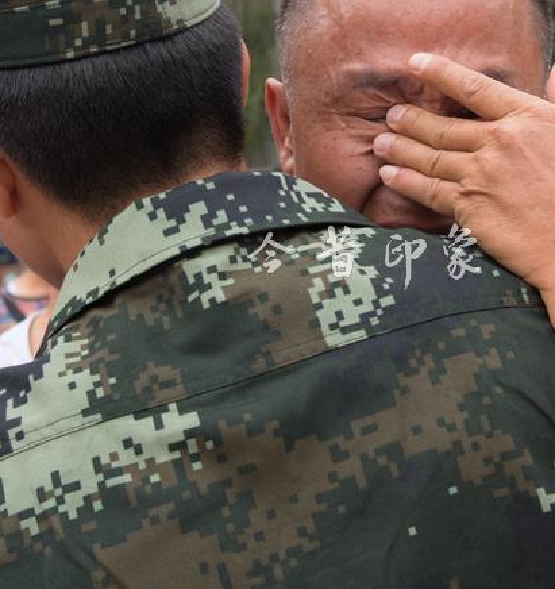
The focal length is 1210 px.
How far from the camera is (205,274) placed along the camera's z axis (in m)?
1.21

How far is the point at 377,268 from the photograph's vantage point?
4.07ft

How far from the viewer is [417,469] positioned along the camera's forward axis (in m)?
1.16

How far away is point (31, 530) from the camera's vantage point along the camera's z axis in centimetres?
116

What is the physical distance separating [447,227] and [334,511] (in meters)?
0.48

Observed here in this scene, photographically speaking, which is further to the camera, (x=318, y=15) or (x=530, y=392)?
(x=318, y=15)

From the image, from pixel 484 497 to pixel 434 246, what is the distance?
0.92 feet

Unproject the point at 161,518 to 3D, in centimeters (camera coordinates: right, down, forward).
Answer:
(-11, 21, 115)

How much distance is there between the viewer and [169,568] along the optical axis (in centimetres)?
114

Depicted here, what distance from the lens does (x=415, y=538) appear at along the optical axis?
3.78 feet

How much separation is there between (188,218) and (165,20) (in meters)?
0.22

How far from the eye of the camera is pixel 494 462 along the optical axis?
117cm

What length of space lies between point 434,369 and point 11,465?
16.5 inches

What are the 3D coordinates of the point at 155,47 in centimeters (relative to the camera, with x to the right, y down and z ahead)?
(-13, -26, 129)

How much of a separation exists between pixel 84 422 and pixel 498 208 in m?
0.49

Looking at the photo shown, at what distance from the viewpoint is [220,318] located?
3.92ft

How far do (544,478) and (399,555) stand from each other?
17cm

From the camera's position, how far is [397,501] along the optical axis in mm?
1153

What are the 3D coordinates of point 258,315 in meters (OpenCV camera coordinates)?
(-0.02, 0.02, 1.20)

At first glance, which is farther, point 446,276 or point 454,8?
point 454,8
